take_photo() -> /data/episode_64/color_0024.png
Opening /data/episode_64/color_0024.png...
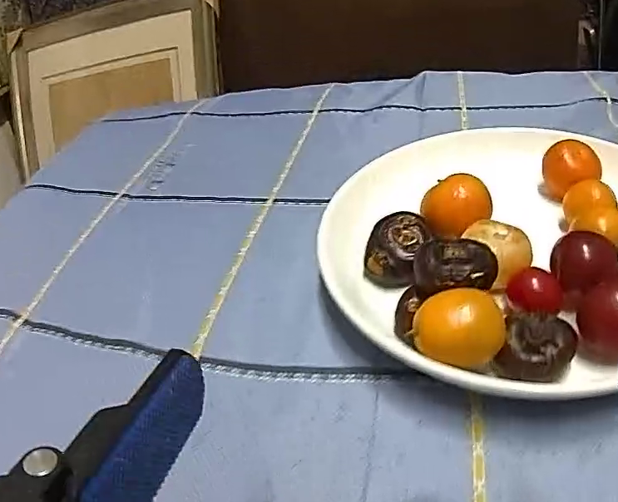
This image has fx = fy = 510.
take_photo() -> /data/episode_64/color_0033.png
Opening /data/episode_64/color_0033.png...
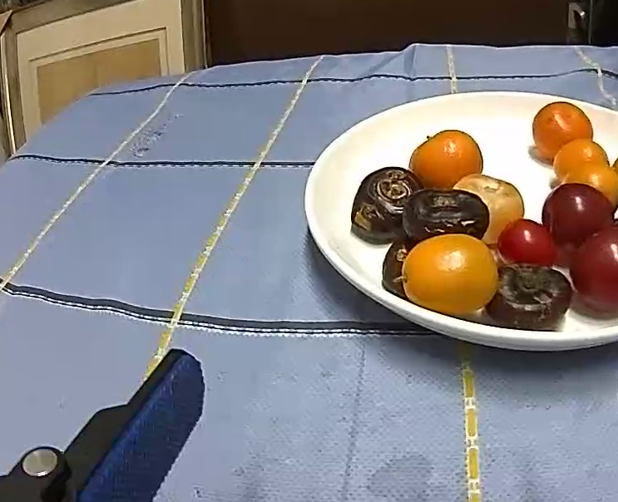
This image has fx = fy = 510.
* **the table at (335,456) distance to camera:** 8.0 inches
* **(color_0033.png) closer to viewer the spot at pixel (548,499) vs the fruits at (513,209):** The spot at pixel (548,499)
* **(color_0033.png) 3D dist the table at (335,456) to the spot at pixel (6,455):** 6.9 inches
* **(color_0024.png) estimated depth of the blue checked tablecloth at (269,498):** 8.5 inches
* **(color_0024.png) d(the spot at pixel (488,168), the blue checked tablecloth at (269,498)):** 11.3 inches
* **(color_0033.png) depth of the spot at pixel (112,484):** 3.1 inches
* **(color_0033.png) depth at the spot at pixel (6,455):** 8.7 inches
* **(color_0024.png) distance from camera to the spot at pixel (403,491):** 8.2 inches
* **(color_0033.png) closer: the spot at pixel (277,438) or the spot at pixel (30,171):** The spot at pixel (277,438)
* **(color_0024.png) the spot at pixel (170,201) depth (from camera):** 17.3 inches
